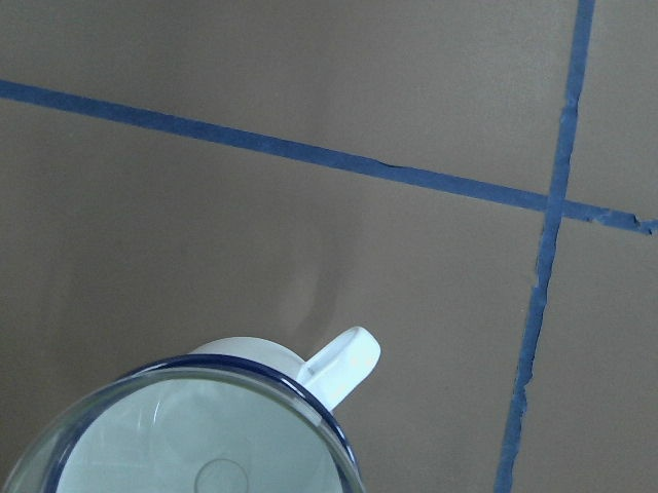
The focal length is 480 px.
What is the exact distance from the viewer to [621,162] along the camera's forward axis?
10.70 inches

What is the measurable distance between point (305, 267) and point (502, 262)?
110 millimetres

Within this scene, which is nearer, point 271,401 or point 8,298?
point 271,401

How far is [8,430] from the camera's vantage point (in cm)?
25.3

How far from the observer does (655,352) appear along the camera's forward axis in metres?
0.268

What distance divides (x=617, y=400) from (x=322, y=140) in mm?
220

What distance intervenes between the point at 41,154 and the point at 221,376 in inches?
7.13

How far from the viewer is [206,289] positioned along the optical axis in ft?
0.855

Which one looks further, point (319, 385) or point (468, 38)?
point (468, 38)

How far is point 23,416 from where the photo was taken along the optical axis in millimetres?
254

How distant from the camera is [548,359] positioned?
0.873 feet

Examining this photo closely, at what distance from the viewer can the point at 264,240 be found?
263 millimetres

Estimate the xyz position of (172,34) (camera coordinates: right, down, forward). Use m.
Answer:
(-0.087, -0.119, 0.265)

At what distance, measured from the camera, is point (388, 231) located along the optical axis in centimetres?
26.5

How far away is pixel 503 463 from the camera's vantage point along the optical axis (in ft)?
0.862

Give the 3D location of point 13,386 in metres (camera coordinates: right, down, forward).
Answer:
(-0.169, 0.074, 0.255)

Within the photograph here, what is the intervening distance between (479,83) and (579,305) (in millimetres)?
137

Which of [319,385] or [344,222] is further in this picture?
[344,222]

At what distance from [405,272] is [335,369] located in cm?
9.1

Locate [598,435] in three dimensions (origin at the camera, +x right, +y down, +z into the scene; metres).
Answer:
(0.151, 0.105, 0.265)

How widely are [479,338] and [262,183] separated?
148mm
